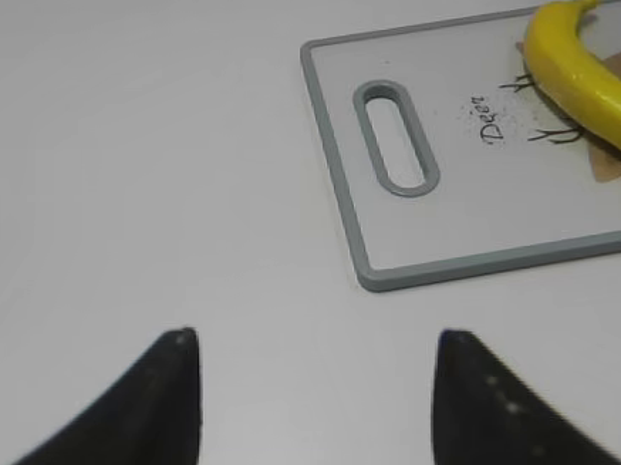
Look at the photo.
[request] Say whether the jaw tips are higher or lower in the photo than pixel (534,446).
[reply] Higher
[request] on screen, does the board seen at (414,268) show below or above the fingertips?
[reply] Above
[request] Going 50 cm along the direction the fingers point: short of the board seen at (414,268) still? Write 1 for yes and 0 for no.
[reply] 0
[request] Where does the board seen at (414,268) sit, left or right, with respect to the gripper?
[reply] Right
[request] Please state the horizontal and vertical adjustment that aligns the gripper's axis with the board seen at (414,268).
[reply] Right by 5.9 cm, then down by 10.5 cm
